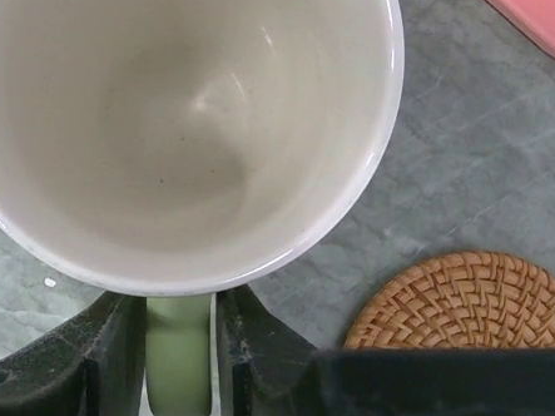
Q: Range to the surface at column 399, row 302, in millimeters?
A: 212 mm.
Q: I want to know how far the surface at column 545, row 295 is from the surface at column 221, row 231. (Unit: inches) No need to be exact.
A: 6 in.
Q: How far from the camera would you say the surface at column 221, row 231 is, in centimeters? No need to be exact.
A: 12 cm.
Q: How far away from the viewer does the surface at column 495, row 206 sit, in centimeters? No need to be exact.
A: 22 cm.
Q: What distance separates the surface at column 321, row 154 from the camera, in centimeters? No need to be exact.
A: 11 cm.
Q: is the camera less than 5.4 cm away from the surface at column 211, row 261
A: No.
